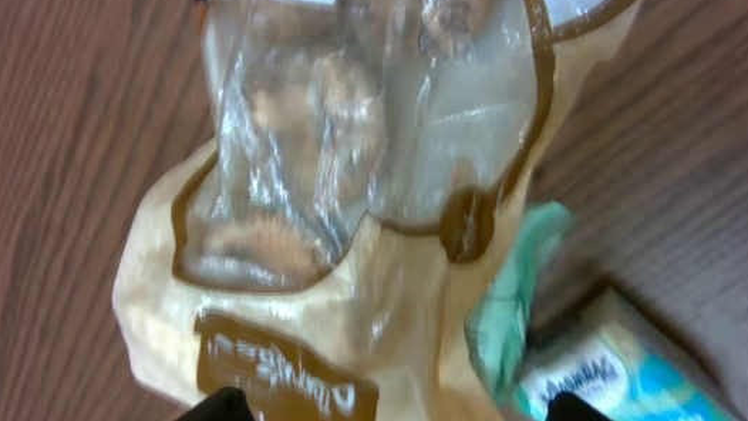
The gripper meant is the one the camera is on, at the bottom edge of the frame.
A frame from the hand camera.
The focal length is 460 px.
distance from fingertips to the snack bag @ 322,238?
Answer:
66 millimetres
